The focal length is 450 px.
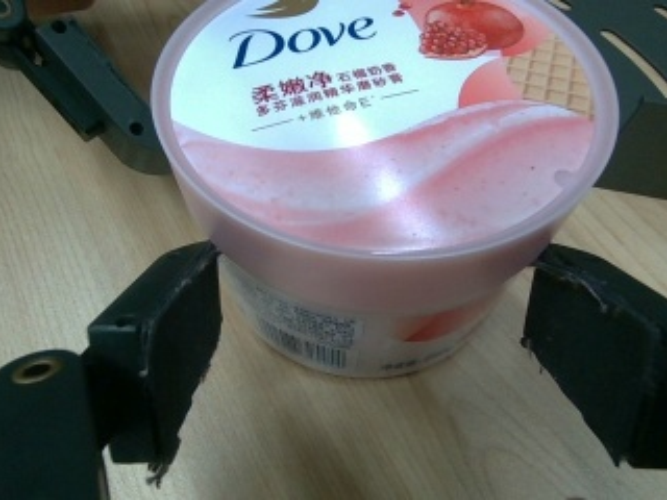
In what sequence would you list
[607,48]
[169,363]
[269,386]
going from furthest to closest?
[607,48] > [269,386] > [169,363]

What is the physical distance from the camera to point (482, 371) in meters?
0.135

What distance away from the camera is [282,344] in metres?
0.103

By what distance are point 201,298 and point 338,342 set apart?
0.028 metres

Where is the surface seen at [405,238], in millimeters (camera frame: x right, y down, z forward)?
(10, -2, 64)

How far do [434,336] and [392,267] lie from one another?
3.2 centimetres

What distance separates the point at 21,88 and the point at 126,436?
0.639 ft

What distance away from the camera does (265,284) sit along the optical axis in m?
0.079

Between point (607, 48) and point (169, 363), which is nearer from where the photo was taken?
point (169, 363)

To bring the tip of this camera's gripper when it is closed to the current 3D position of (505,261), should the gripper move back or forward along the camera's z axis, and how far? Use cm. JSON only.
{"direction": "back", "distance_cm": 4.1}

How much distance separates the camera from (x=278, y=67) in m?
0.082

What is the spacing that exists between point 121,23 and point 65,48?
11.6cm

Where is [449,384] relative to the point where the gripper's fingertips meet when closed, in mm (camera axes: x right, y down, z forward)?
(26, 31, 21)

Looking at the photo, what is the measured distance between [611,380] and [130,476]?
101mm

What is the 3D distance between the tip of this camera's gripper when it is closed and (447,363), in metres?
0.044

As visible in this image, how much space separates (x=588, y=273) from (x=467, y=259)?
0.100 feet

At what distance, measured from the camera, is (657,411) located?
0.067m

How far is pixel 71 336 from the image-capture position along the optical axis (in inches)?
5.41

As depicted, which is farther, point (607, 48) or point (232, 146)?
point (607, 48)

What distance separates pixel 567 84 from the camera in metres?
0.080

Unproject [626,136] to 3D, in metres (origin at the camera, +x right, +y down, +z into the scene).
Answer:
(0.098, -0.038, 0.151)

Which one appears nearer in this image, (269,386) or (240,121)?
(240,121)

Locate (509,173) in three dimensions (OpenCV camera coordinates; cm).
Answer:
(2.7, -1.2, 7.1)

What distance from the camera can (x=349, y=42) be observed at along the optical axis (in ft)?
0.276

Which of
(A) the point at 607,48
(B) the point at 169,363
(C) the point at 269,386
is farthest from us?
(A) the point at 607,48

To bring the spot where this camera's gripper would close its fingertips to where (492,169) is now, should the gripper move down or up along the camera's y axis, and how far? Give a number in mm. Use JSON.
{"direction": "up", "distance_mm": 21}

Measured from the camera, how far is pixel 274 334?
0.101m
